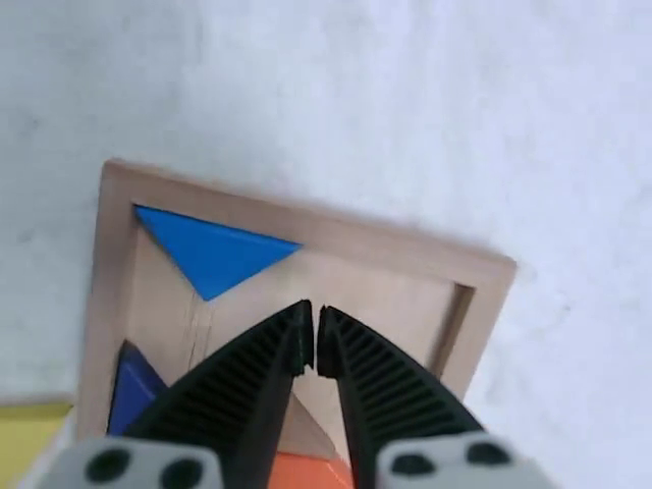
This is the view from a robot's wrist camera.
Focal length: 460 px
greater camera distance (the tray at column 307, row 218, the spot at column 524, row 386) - The spot at column 524, row 386
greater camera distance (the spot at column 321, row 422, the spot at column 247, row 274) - The spot at column 321, row 422
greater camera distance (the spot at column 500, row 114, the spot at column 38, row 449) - The spot at column 38, row 449
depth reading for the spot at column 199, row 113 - 13 centimeters
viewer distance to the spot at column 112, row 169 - 13 centimeters
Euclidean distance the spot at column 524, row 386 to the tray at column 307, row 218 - 9 centimeters
